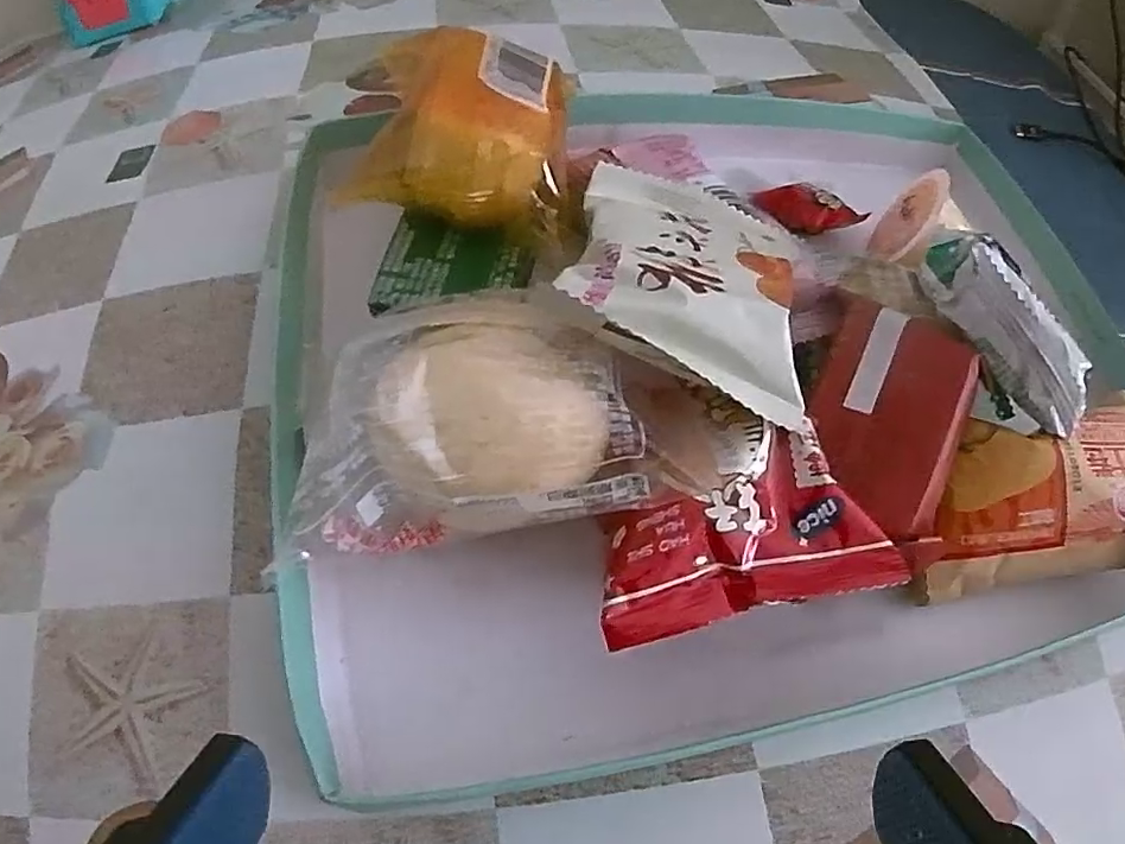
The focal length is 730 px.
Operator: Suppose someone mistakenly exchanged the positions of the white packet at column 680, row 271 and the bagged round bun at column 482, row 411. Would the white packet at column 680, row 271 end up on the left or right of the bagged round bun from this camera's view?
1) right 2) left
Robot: 2
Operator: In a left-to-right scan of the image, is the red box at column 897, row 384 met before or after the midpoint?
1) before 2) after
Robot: 2
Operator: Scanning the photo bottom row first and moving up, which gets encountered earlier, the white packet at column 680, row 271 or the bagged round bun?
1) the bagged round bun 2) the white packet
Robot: 1
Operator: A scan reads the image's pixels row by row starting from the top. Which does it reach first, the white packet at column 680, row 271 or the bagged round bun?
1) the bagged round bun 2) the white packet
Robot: 2
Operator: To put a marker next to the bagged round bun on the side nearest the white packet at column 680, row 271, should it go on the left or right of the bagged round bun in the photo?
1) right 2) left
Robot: 1
